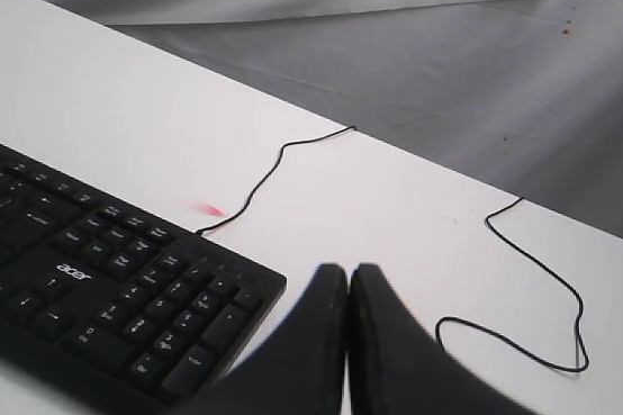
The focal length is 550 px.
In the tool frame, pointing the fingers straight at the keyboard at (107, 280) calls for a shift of 14.2 cm to the left and 10.4 cm down.
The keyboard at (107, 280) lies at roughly 34.1 cm from the camera.
